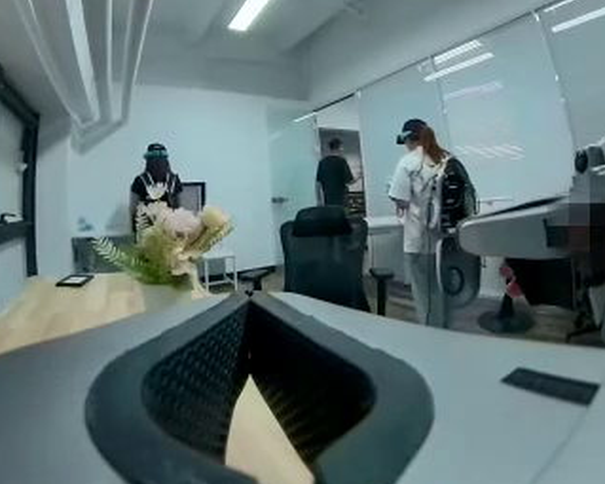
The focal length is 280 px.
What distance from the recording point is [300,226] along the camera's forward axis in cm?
173.6

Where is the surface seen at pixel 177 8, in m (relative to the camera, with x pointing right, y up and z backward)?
(-1.420, 2.688, -2.375)

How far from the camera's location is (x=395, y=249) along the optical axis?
146.21 inches

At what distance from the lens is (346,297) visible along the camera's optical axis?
1.67 metres

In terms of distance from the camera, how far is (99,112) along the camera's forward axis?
91.74 inches

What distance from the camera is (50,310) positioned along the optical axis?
725 mm

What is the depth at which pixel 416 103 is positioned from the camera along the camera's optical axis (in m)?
2.90

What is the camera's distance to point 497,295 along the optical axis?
2.60 meters

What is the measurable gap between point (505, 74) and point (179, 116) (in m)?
3.63

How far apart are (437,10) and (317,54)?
6.618 feet

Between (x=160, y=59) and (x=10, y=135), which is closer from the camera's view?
(x=10, y=135)

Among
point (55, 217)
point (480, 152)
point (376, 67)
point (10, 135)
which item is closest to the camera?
point (10, 135)

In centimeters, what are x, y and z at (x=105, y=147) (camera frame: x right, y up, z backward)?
(-226.2, 98.8, -266.2)

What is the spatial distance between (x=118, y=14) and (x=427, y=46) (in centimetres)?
360.6

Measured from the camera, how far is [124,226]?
291.9 centimetres

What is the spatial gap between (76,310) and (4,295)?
47.60 inches

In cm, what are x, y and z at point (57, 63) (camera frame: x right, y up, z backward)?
(-157.8, 106.6, -117.2)

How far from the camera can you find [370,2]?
2.79 meters

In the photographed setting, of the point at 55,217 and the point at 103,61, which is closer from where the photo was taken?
the point at 103,61

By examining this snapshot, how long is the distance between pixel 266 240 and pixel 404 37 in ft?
10.35

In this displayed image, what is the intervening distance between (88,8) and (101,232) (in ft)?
8.43

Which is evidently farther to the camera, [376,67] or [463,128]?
[376,67]

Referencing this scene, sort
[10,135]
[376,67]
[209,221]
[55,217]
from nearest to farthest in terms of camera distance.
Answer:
1. [209,221]
2. [10,135]
3. [55,217]
4. [376,67]
